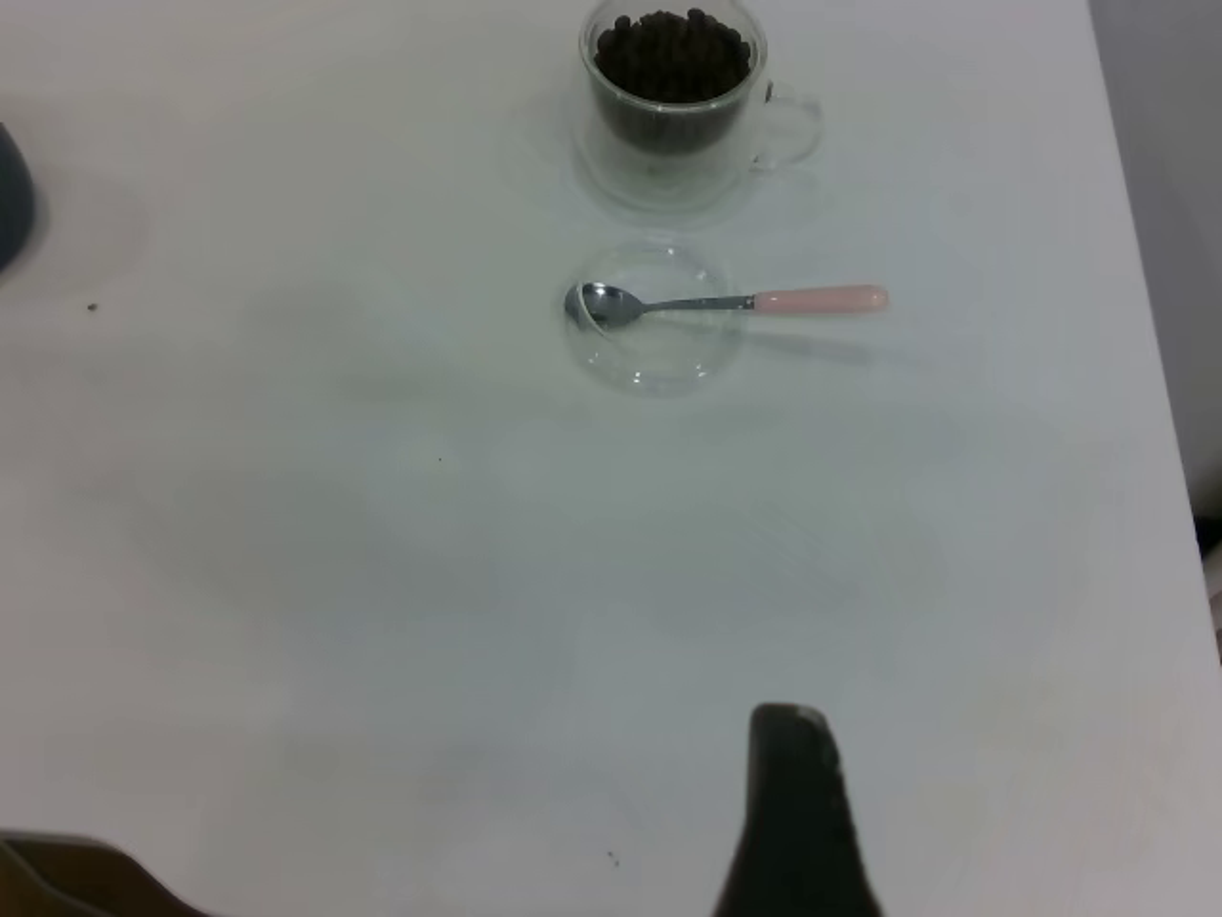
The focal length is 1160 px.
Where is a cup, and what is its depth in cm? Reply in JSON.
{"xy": [655, 153], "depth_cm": 57.2}
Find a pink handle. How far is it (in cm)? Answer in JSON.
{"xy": [825, 300], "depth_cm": 52.7}
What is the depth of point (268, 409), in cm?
52.2
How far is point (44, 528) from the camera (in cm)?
49.0
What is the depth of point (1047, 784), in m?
0.459
